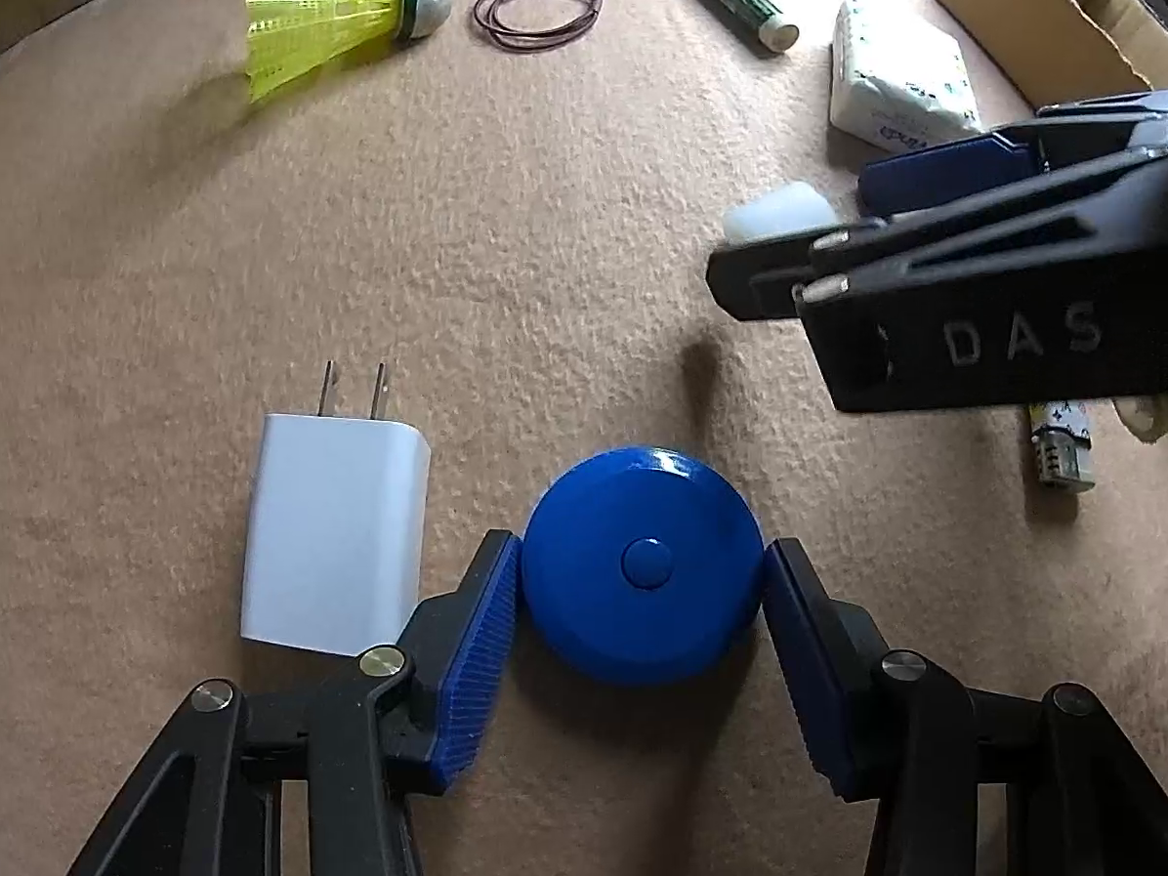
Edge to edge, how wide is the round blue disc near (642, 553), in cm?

4.7

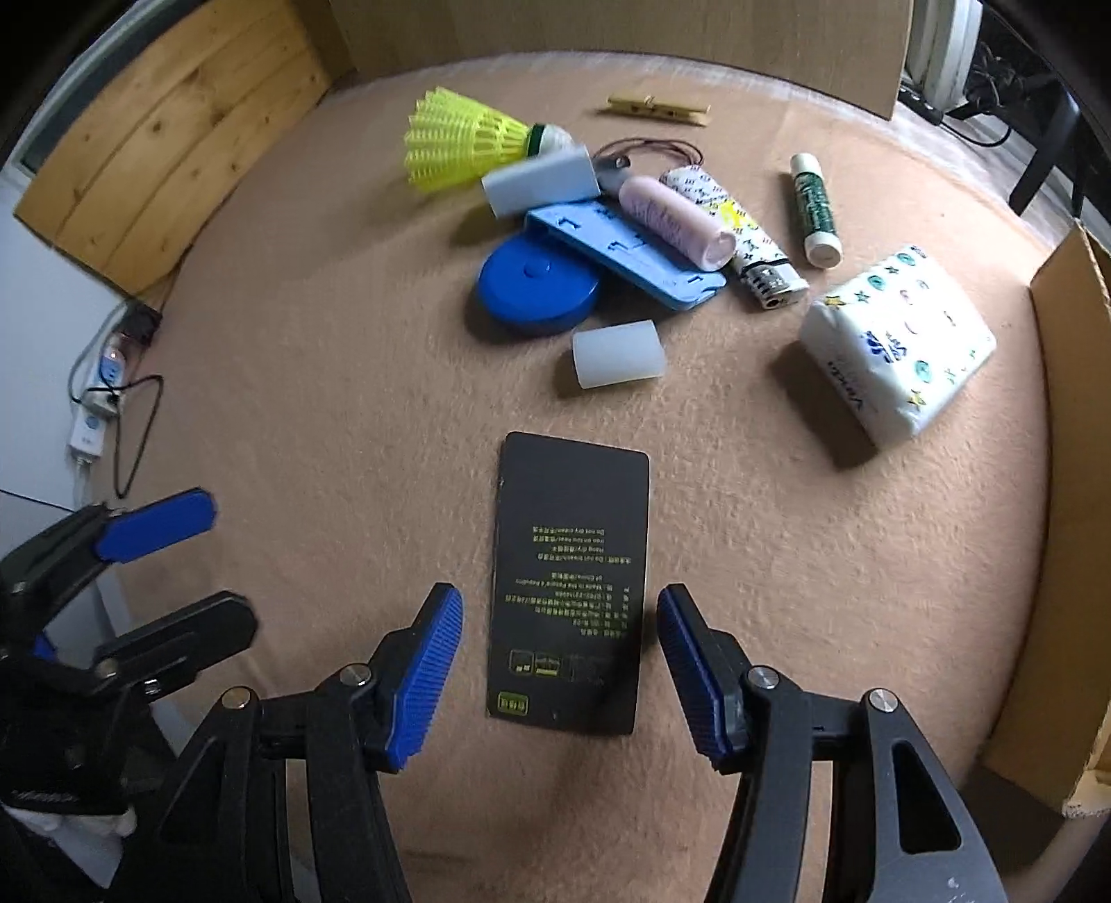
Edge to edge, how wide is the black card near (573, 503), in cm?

4.9

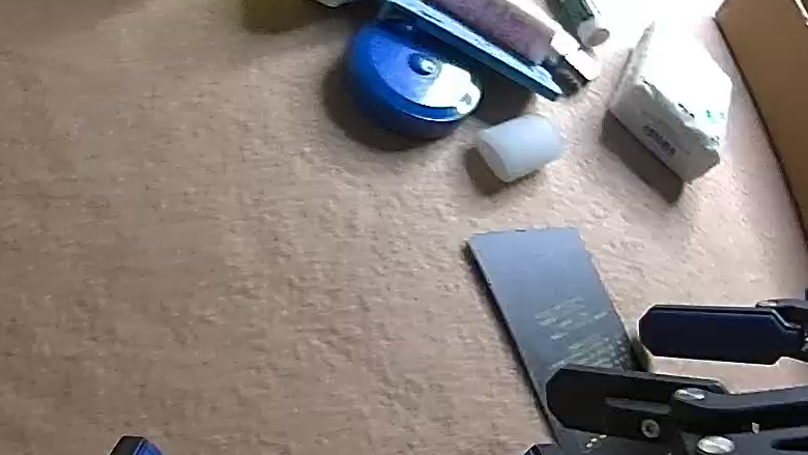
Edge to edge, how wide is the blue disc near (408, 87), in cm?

4.6

